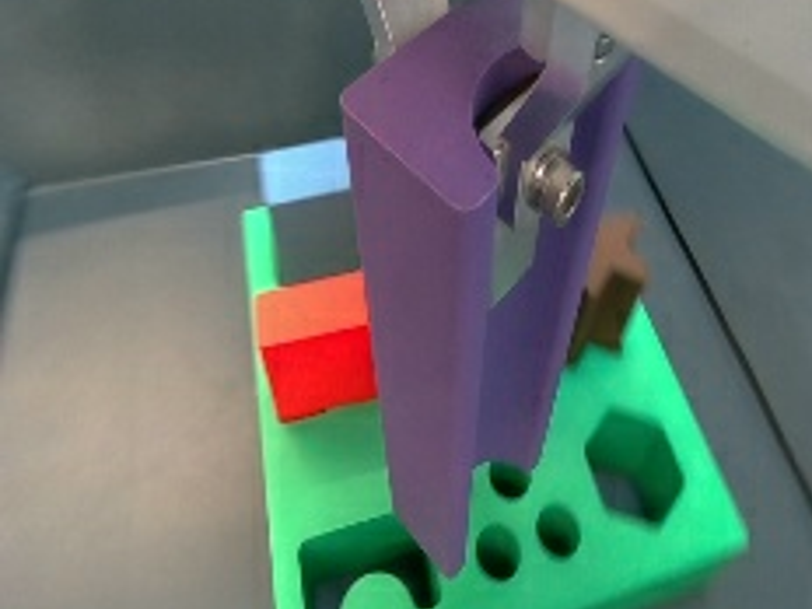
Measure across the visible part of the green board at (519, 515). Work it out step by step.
Real span ≈ 23.2 cm
Opposite edges: (271, 548), (726, 489)
Span in the image = √((726 − 271)² + (548 − 489)²) = 459 px
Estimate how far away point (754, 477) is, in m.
0.344
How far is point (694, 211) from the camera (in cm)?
42.0
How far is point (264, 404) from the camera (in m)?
0.291
